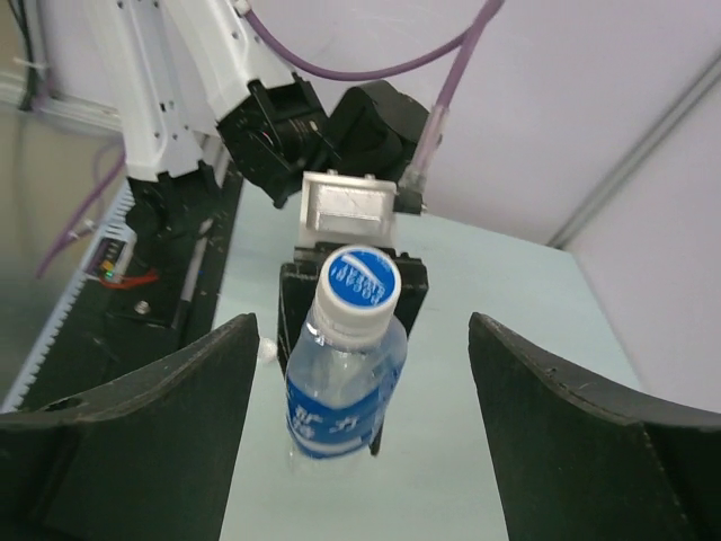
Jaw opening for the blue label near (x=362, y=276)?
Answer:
~2.3 cm
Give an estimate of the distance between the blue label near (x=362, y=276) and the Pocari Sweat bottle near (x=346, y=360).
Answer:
~4.1 cm
